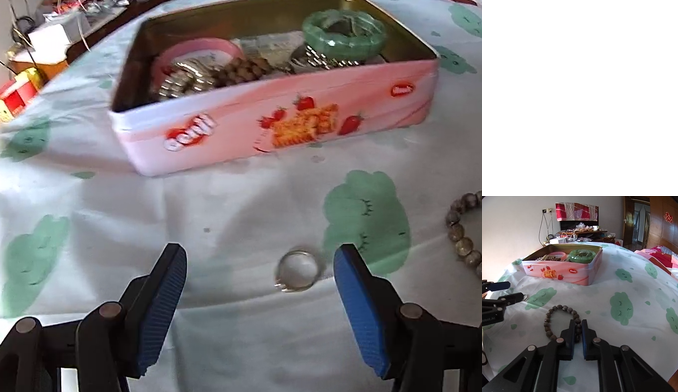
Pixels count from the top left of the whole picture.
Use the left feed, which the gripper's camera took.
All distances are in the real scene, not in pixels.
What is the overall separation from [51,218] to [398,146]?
20.5 centimetres

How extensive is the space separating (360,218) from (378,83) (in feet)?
0.24

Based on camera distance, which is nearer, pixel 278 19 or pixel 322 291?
pixel 322 291

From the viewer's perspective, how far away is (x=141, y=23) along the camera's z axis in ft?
0.72

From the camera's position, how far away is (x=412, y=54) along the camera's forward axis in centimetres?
16.9

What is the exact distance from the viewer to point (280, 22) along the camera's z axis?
25.0cm

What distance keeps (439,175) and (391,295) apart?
10.2 centimetres

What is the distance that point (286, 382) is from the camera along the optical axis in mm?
97

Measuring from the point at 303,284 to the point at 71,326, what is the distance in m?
0.09

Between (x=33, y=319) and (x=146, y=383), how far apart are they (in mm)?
52

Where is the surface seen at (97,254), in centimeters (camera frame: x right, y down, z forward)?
(-7.0, 2.9, 13.6)

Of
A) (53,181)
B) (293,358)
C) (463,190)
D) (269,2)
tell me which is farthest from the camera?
(269,2)

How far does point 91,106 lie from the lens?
219 mm

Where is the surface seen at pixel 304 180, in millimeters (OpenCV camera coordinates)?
(33, -8, 158)

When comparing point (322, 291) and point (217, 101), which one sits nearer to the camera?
point (322, 291)

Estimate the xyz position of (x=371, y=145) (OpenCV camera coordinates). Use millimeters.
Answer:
(76, -29, 166)

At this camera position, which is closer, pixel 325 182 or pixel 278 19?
pixel 325 182

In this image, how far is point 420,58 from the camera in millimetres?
162

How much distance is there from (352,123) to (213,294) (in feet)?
0.39

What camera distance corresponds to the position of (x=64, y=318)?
114 millimetres

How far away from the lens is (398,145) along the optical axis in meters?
0.16

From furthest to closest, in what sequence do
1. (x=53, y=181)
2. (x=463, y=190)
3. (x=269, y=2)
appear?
(x=269, y=2), (x=53, y=181), (x=463, y=190)

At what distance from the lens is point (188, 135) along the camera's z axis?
0.508 ft
